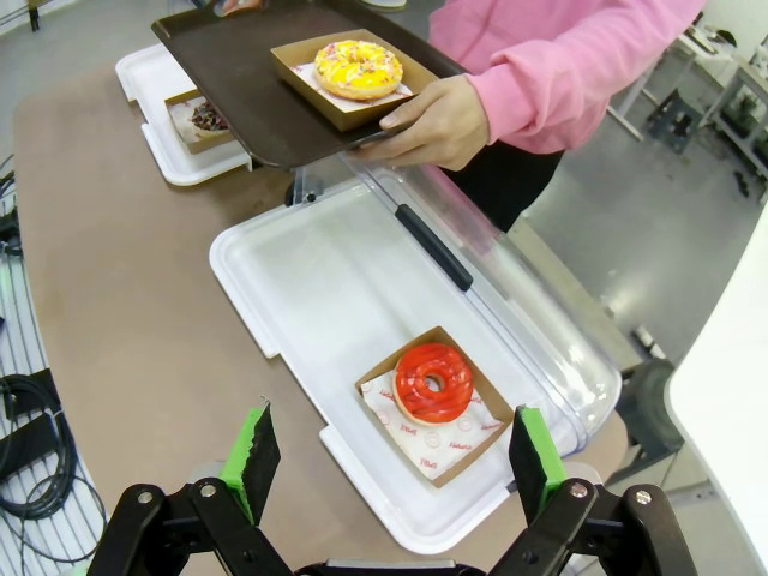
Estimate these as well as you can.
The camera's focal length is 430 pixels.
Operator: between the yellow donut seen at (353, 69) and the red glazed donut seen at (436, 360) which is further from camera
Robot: the red glazed donut
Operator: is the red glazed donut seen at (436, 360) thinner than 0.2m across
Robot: yes
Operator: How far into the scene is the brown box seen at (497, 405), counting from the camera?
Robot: about 48.4cm
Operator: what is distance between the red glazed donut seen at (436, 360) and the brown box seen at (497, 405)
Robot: about 9.2cm
